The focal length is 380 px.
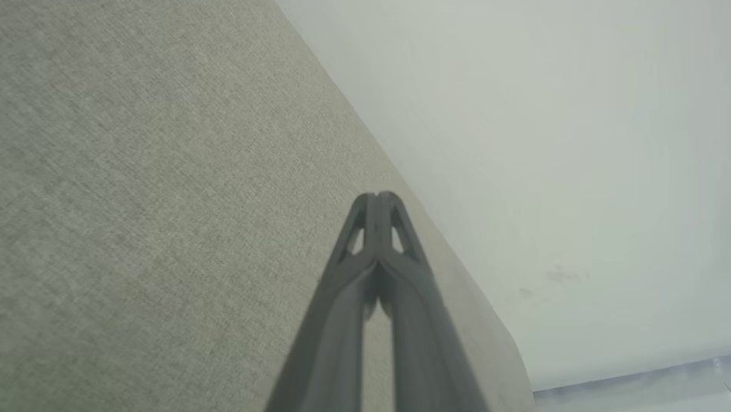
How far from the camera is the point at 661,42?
52.2 cm

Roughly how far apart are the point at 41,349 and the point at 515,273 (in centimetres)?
90.0

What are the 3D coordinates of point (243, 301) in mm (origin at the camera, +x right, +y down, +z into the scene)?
(-63, 49, 204)

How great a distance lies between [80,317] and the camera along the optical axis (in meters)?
0.148

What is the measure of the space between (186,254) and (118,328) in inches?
1.64

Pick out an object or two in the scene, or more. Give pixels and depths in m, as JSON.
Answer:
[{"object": "white wall", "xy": [595, 104], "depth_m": 0.601}]

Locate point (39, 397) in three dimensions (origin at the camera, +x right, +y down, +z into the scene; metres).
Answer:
(-0.109, 0.064, 0.134)

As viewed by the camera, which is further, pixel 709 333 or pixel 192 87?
pixel 709 333

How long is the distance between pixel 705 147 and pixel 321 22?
2.325 feet

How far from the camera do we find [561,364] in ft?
3.677

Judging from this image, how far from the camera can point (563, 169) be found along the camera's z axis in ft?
2.270

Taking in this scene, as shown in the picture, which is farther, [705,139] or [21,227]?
[705,139]

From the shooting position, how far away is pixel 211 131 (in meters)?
0.222

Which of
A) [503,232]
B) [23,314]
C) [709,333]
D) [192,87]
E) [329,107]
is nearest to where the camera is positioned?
[23,314]

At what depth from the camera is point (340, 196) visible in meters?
0.309

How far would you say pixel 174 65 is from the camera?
0.707ft

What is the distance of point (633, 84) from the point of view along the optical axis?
57.0cm

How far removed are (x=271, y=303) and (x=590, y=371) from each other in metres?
1.251
